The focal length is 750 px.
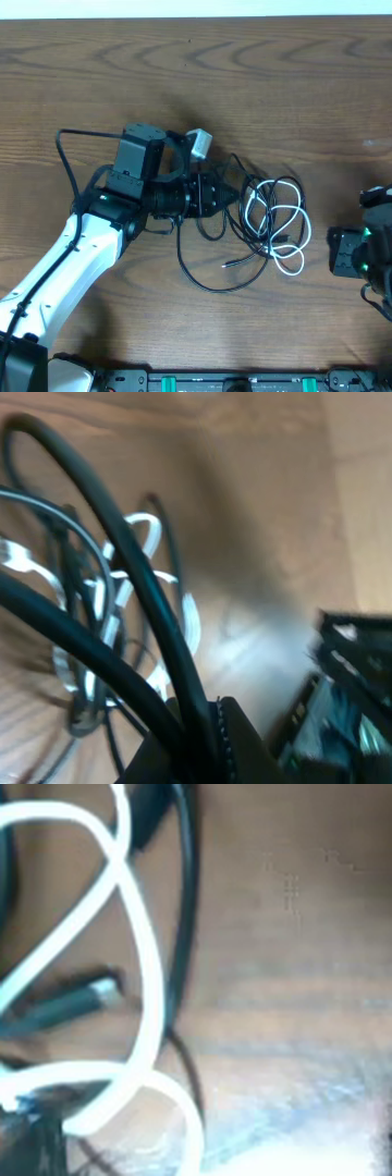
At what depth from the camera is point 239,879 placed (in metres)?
0.23

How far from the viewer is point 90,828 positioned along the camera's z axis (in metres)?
0.24

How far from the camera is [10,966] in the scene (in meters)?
0.25

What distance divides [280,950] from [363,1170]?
6.7cm

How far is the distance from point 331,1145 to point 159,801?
4.61 inches

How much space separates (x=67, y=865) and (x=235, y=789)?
61mm

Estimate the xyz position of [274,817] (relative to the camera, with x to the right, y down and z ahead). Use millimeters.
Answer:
(24, -51, 226)

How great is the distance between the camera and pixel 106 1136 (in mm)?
239

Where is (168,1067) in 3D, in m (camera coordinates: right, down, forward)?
(-0.008, 0.026, 0.234)

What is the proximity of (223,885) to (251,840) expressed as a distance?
0.054 ft

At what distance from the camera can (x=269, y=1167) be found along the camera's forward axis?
22.4 cm

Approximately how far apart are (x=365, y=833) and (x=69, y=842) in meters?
0.10

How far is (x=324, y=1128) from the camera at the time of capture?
0.22m

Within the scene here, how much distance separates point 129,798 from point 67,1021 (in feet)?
0.24

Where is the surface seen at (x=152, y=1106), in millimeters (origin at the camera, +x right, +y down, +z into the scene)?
(-13, 38, 235)

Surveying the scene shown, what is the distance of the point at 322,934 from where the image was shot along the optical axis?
0.726 ft

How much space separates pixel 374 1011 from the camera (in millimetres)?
217

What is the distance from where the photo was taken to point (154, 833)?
0.775 feet
